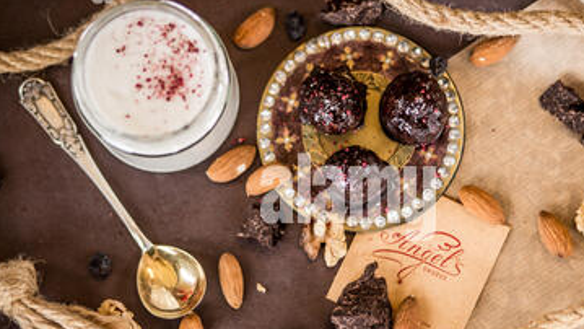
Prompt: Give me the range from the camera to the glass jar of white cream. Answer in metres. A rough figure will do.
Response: 0.31

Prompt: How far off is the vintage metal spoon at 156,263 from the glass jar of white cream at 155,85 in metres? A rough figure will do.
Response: 0.08

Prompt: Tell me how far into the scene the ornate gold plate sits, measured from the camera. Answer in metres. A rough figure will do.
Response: 0.34

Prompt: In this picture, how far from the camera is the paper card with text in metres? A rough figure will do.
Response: 0.34

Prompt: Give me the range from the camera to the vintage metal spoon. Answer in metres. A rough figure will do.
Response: 0.34

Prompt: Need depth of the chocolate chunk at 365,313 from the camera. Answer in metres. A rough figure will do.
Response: 0.32

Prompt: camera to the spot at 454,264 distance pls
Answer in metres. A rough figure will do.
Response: 0.34

